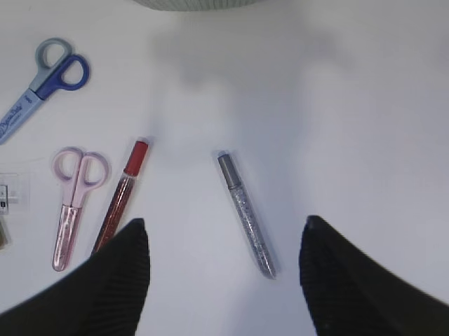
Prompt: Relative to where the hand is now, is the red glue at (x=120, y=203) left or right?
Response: Left

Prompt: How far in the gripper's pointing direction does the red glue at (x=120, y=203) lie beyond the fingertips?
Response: 7.3 inches

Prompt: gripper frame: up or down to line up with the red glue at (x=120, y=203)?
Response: Down

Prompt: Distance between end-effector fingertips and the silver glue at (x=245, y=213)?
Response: 8.3 inches

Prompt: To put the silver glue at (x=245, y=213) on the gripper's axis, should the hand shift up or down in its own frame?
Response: Down

